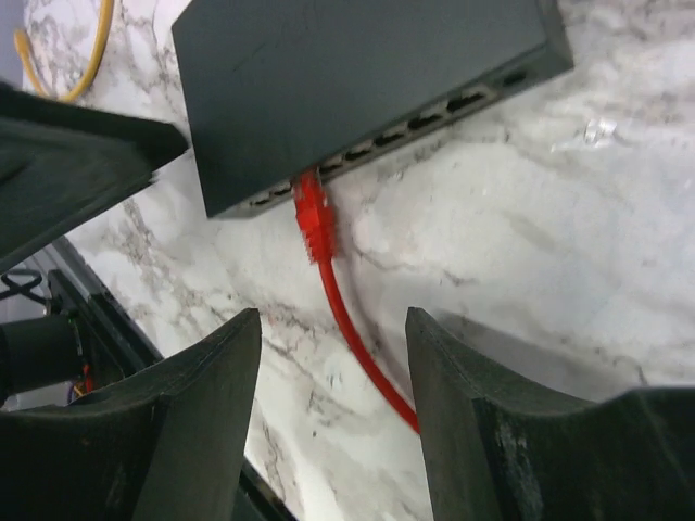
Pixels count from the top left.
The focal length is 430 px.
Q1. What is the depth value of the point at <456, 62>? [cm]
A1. 11.6

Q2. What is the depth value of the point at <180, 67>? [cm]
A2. 20.6

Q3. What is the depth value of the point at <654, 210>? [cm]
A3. 11.0

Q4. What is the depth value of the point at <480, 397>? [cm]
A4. 7.1

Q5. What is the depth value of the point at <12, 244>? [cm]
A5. 14.0

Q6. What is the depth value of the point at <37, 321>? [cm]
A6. 36.9

